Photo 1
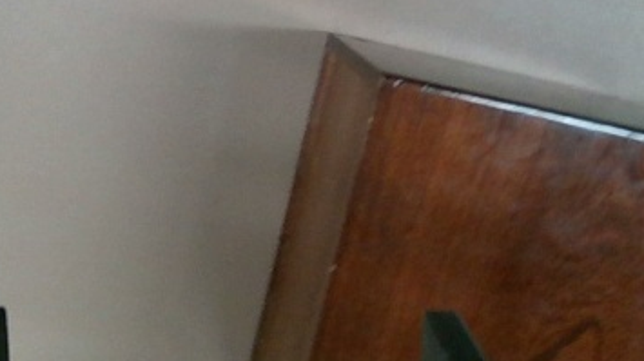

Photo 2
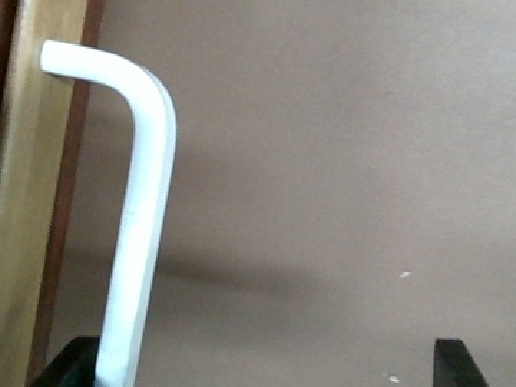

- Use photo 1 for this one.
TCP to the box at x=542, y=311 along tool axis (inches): 9
